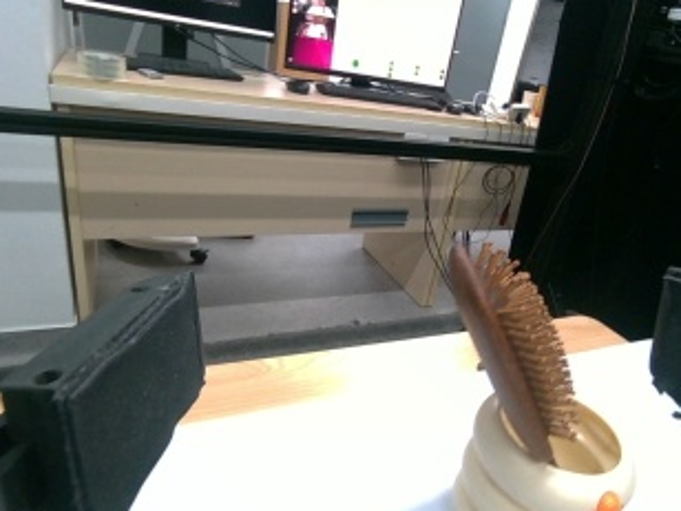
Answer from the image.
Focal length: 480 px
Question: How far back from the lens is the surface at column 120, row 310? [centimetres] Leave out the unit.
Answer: 8

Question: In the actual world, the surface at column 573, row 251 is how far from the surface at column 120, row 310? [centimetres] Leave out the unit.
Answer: 161

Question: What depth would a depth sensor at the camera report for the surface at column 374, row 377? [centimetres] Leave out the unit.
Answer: 49

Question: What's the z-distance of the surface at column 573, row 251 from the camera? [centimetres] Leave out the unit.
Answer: 149

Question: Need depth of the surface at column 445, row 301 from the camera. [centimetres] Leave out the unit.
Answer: 193

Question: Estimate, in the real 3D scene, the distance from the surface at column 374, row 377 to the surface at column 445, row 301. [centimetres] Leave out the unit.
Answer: 149

